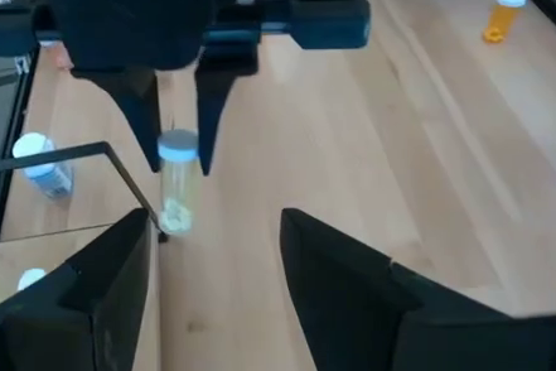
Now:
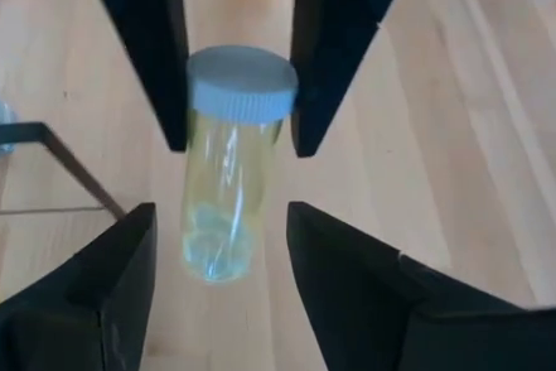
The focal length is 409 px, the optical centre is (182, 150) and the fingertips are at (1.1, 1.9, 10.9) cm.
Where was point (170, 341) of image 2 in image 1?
[206, 318]
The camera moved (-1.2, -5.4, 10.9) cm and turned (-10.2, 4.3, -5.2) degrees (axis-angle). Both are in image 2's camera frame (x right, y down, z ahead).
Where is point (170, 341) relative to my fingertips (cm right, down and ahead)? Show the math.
Match in image 1: (206, 318)
Lens distortion: small
Without the rotation = (206, 318) rotated by (10.2, -4.3, 5.2) degrees = (163, 238)
Disparity in y = 238 - 341 = -103 px
Pixels from centre = 238 - 150 = 88 px
Depth = (focal length × move down - pixels from centre × move ahead) / disparity = (409 × (-5.4) - 88 × 10.9) / (-103) = (-2208.6 - 959.2) / (-103) = -3167.8 / (-103) = 30.8 cm
Right of the camera = (x - centre x) × depth / focal length = (170 - 182) × 30.8 / 409 = -0.9 cm
Down from the camera = (y - centre y) × depth / focal length = (341 - 150) × 30.8 / 409 = 14.4 cm
Offset = (right, down, depth) - fingertips = (-0.9, 14.4, 30.8) - (1.1, 1.9, 10.9) = (-2.0, 12.5, 19.9) cm
Between the fingers? no
